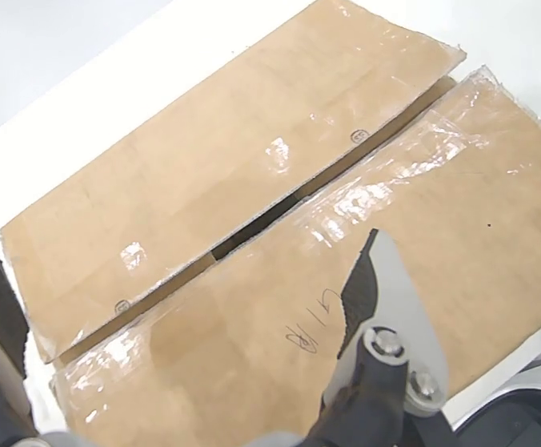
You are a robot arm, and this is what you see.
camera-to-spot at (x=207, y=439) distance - 19.5 cm
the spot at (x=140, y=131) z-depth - 26.5 cm
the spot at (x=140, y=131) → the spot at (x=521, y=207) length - 23.2 cm
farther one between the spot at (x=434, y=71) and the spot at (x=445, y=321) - the spot at (x=434, y=71)
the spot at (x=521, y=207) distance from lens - 23.0 cm
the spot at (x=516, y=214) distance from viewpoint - 22.9 cm
